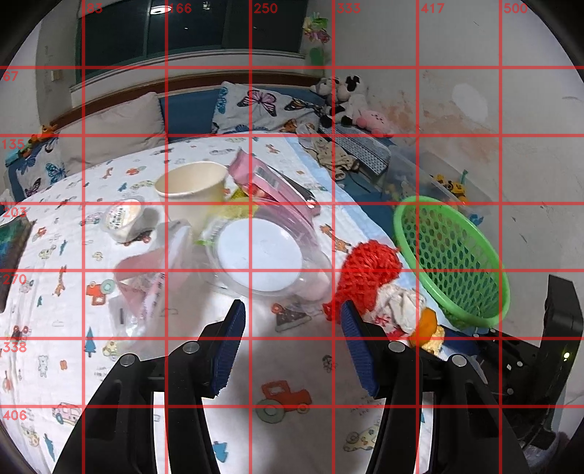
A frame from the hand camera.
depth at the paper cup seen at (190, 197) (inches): 7.0
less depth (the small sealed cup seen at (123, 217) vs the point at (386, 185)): small sealed cup seen at (123, 217)
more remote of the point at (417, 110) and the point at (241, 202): point at (417, 110)
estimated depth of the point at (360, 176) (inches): 42.2
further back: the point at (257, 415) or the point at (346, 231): point at (346, 231)
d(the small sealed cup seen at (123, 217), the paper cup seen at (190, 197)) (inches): 5.5
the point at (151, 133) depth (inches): 32.7
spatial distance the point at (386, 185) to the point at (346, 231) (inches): 28.4
